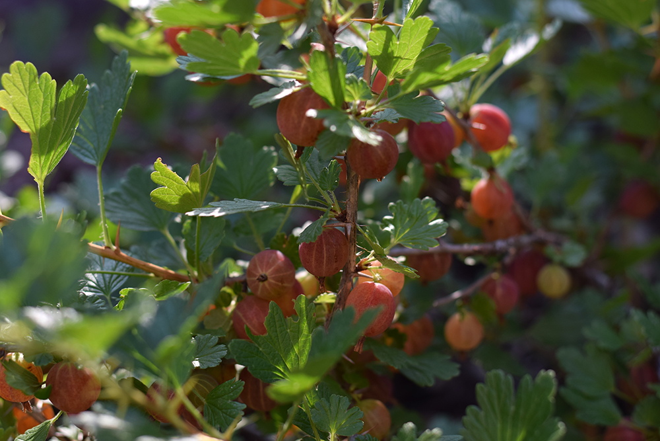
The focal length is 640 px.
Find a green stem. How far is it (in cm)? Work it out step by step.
Pixel: (103, 210)
Endpoints: (97, 165), (111, 248)
Span in the image = √((111 − 97)² + (248 − 165)²) = 84 px
Physical span ≈ 2.7 cm
Distance from the camera = focal length × physical span / span in the image = 640 × 2.7 / 84 = 20.6 cm
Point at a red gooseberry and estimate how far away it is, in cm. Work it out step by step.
Pixel: (299, 118)
Endpoints: (299, 145), (302, 88)
Span in the image = √((302 − 299)² + (145 − 88)²) = 57 px
Physical span ≈ 1.5 cm
Distance from the camera = focal length × physical span / span in the image = 640 × 1.5 / 57 = 16.8 cm
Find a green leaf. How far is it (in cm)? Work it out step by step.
Pixel: (103, 112)
Endpoints: (84, 160), (127, 52)
Span in the image = √((127 − 84)² + (160 − 52)²) = 116 px
Physical span ≈ 4.0 cm
Distance from the camera = focal length × physical span / span in the image = 640 × 4.0 / 116 = 22.1 cm
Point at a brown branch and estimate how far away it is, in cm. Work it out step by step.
Pixel: (484, 246)
Endpoints: (389, 254), (564, 238)
Span in the image = √((564 − 389)² + (254 − 238)²) = 176 px
Physical span ≈ 6.8 cm
Distance from the camera = focal length × physical span / span in the image = 640 × 6.8 / 176 = 24.7 cm
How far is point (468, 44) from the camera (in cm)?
25.4
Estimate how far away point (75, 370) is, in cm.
18.4
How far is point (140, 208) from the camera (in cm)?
23.6
